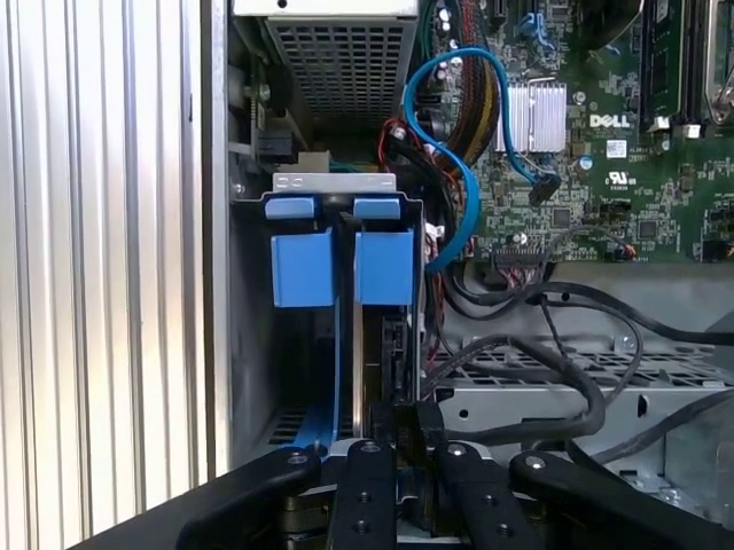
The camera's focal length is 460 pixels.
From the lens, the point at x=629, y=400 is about 22.2 cm away.
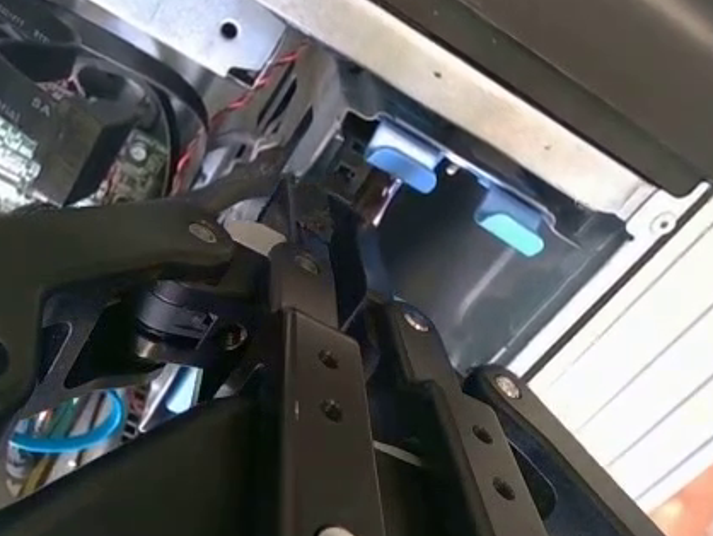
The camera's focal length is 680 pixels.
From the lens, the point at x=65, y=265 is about 8.4 cm away.
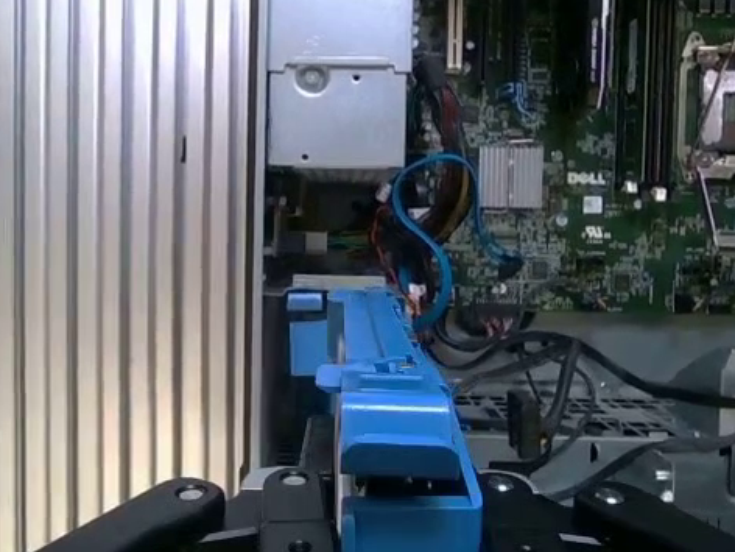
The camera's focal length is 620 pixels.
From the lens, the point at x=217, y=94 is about 43.7 cm away.
